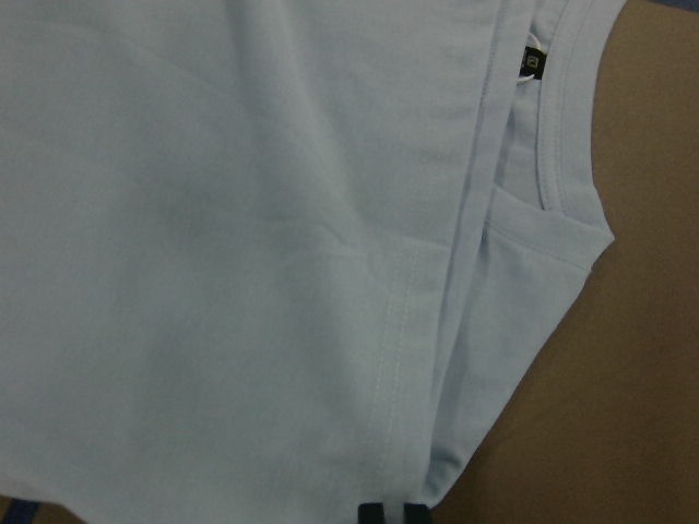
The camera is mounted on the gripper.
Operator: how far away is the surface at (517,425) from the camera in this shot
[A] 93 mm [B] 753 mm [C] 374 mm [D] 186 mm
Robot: D
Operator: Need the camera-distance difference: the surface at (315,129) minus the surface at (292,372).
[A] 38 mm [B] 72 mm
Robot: A
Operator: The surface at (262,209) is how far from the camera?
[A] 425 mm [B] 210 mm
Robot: B
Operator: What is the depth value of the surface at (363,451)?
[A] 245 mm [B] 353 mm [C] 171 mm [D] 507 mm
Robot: C
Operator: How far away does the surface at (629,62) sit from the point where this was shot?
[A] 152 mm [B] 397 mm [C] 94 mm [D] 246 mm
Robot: D
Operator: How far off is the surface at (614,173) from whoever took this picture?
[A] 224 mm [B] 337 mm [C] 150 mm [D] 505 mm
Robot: A
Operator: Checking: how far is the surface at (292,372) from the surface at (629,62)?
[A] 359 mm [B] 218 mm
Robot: B
